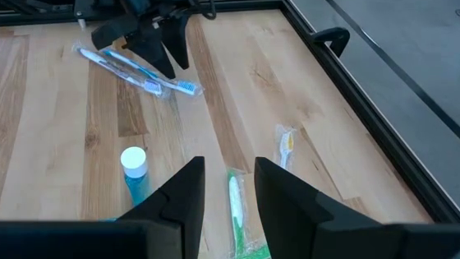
Prompt: If the gripper drifted off the teal bottle @ [135, 174] and ended up over the green toothbrush @ [235, 207], which way did it drift, left or right?
Response: right

Prompt: If the green toothbrush @ [235, 207] tows the teal bottle @ [135, 174] behind it, which way is the pair heading in the image, right or left?
Response: right

